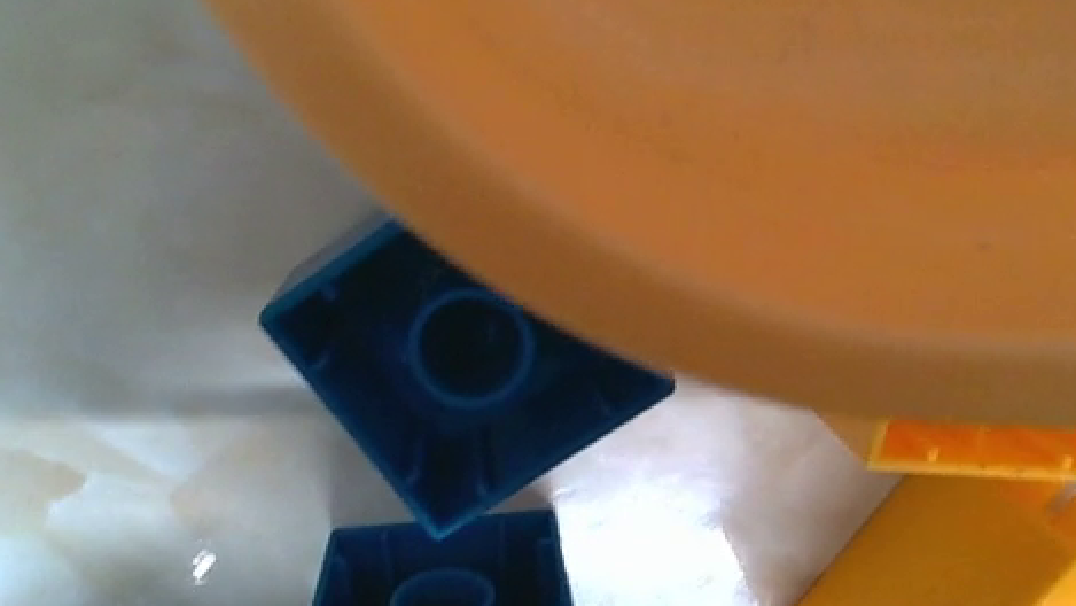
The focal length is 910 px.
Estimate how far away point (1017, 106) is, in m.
0.104
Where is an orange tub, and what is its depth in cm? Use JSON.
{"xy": [856, 113], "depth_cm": 10.3}
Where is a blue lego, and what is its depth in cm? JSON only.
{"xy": [459, 393], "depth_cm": 9.6}
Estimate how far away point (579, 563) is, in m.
0.130
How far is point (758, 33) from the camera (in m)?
0.101
